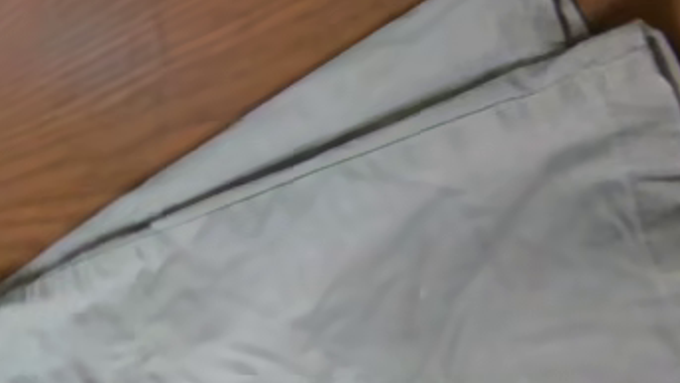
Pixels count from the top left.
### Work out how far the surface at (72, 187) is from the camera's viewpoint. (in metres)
0.352 m

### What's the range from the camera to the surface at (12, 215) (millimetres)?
384 mm

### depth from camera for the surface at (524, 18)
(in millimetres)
224 mm

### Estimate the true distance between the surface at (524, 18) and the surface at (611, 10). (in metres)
0.027 m

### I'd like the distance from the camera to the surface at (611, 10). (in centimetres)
21.1 cm

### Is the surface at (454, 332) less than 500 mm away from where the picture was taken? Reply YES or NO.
YES

